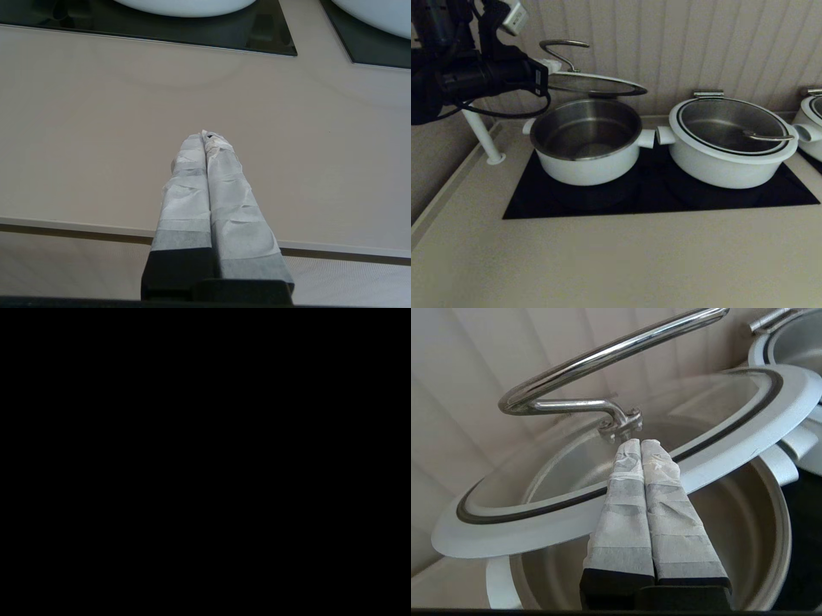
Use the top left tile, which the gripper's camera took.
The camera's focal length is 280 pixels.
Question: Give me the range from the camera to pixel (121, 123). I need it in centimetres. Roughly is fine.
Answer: around 29 centimetres

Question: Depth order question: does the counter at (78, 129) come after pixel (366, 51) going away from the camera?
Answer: no

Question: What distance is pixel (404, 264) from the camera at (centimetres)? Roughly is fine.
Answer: around 25 centimetres

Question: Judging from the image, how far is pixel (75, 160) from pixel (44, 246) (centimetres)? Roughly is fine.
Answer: around 8 centimetres

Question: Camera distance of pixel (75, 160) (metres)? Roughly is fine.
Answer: around 0.25 metres

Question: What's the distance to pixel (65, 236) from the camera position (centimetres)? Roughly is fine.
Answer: around 21 centimetres

